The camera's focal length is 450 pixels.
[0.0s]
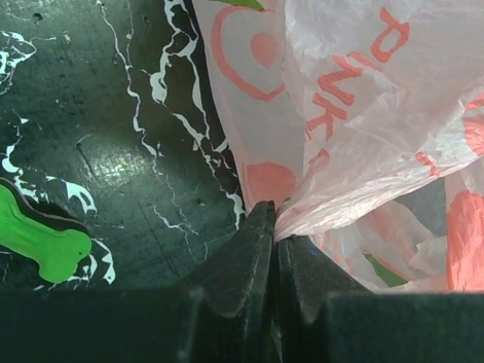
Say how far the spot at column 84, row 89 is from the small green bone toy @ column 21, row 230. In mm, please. 93 millimeters
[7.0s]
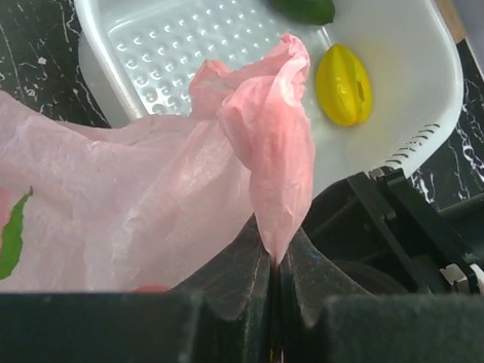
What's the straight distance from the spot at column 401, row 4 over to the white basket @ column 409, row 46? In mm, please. 46 millimeters
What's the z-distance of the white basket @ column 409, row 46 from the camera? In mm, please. 471 millimeters
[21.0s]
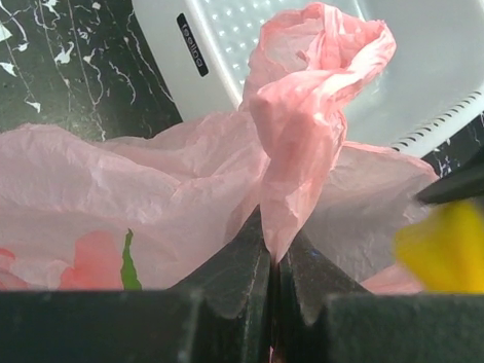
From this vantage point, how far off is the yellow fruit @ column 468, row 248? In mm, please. 163 millimeters
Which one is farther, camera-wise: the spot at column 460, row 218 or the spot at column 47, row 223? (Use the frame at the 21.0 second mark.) the spot at column 47, row 223
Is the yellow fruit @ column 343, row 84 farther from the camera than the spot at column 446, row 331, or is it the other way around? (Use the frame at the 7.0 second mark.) the yellow fruit @ column 343, row 84
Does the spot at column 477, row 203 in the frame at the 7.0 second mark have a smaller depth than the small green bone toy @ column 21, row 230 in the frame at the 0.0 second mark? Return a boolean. true
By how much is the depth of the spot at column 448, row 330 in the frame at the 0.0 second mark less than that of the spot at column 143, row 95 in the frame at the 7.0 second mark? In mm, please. 399 millimeters
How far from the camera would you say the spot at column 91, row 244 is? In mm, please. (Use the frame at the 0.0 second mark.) 311 millimeters
